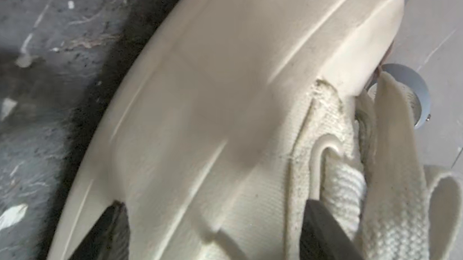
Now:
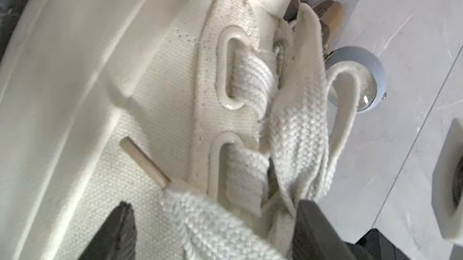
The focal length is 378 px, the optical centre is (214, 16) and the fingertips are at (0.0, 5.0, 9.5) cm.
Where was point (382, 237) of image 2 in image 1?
out of view
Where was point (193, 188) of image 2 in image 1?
out of view
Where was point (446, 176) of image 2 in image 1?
out of view
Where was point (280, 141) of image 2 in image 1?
[376, 257]
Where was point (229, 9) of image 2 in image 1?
[323, 117]
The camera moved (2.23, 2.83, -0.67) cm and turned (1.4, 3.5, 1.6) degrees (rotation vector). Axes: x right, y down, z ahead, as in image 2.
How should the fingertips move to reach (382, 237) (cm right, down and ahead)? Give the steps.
Match in image 1: out of view, so can't triangulate
Depth by eye ≈ 17.0 cm
Right of the camera ≈ 7.6 cm
Down from the camera ≈ 9.4 cm
Offset = (right, down, depth) − fingertips = (7.6, 9.4, 17.0) − (0.0, 5.0, 9.5) = (7.6, 4.4, 7.5) cm
Is that point where the fingertips would close? no
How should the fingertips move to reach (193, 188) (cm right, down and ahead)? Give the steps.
Match in image 1: out of view, so can't triangulate
Depth by eye ≈ 10.0 cm
Right of the camera ≈ -0.6 cm
Down from the camera ≈ 4.3 cm
Offset = (right, down, depth) − fingertips = (-0.6, 4.3, 10.0) − (0.0, 5.0, 9.5) = (-0.6, -0.7, 0.5) cm
Is that point where the fingertips would close? maybe
